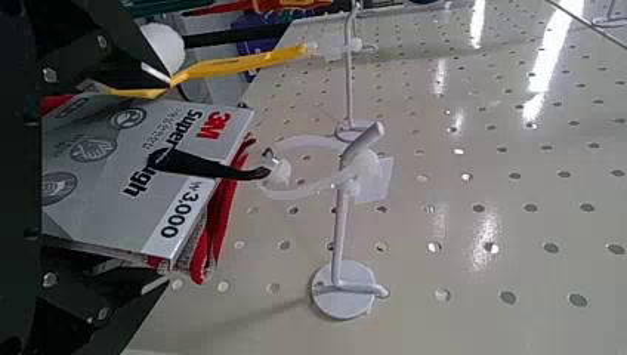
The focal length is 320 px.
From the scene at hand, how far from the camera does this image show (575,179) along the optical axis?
19.7 centimetres

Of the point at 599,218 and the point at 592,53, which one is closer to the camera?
the point at 599,218

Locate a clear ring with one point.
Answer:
(303, 145)

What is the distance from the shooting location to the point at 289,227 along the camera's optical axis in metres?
0.204

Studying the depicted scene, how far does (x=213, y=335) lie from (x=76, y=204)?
0.094 m

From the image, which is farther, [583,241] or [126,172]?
[583,241]

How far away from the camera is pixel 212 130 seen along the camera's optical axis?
0.129 m

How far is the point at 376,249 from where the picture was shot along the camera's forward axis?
0.597 feet

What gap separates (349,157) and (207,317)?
0.401 feet

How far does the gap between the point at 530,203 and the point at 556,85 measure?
161 mm

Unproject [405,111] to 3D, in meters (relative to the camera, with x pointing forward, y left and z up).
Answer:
(0.288, -0.082, 0.061)

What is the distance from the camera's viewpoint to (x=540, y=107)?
26.0 centimetres

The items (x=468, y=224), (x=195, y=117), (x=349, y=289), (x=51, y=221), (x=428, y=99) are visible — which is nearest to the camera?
(x=51, y=221)

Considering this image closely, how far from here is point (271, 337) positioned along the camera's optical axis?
0.152 meters

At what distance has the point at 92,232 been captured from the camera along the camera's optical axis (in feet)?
0.306

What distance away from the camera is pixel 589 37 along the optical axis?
343 mm

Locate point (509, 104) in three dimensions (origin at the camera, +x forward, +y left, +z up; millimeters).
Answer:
(271, -166, 64)

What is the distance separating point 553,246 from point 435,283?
0.219ft
